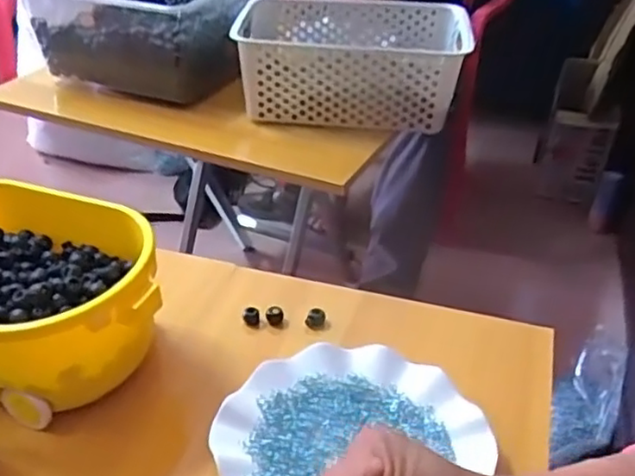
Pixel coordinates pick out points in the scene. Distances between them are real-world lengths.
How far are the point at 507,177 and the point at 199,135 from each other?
3.406ft

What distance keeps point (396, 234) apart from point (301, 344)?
3.170 feet

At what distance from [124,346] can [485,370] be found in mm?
332

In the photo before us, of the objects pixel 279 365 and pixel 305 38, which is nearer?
pixel 279 365

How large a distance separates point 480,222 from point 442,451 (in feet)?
4.07

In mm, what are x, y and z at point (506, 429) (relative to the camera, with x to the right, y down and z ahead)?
(178, 184, 601)

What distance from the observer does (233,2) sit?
3.652 feet

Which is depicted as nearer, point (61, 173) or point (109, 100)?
point (109, 100)

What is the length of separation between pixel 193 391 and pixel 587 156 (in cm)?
146.7

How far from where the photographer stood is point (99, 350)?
439mm

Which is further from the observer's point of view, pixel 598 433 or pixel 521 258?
pixel 521 258

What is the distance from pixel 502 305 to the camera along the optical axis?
5.122 ft

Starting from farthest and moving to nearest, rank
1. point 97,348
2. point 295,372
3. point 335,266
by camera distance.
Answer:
point 335,266 → point 295,372 → point 97,348

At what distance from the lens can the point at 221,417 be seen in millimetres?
439

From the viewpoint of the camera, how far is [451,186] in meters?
1.60

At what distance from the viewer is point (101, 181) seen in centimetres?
193.9

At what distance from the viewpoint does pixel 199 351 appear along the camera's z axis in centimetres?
55.4

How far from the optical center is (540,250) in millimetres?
1650

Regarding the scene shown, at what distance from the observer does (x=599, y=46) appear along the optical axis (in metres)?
1.81

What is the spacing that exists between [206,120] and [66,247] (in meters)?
0.43

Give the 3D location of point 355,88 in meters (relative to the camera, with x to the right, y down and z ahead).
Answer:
(0.047, -0.187, 0.892)

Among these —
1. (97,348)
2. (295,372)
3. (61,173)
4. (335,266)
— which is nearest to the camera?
(97,348)

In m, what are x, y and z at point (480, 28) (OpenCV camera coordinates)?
(0.339, -0.426, 1.478)
